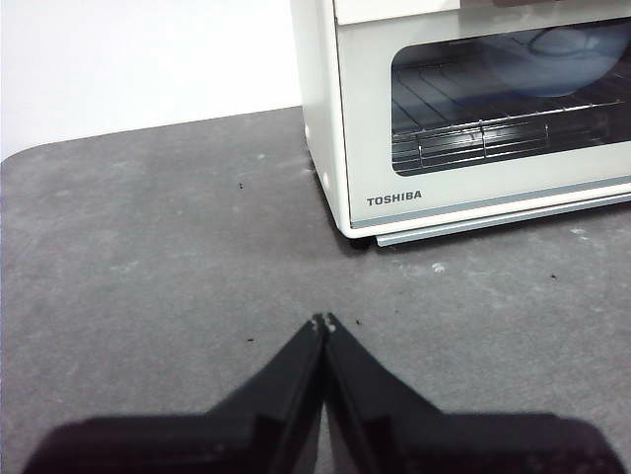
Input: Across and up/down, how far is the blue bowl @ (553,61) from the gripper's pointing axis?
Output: Shift 152 millimeters to the right and 76 millimeters up.
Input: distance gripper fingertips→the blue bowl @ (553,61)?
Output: Looks like 274 millimeters.
